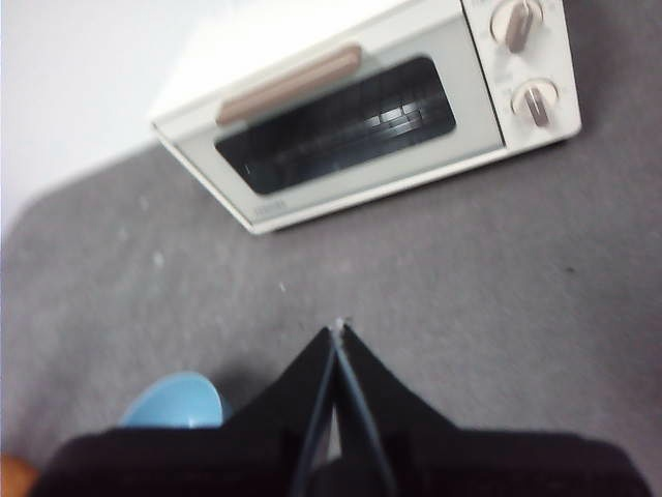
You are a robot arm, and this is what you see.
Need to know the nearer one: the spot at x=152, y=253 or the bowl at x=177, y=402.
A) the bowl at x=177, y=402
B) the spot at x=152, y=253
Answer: A
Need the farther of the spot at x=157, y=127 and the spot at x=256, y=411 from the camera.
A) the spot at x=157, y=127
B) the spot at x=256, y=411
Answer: A
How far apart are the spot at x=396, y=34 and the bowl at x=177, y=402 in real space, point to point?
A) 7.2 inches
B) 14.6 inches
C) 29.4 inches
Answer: B
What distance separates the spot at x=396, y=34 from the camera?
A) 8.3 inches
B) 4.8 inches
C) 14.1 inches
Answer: C
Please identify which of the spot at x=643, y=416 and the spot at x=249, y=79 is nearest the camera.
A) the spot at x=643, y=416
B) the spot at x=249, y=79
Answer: A
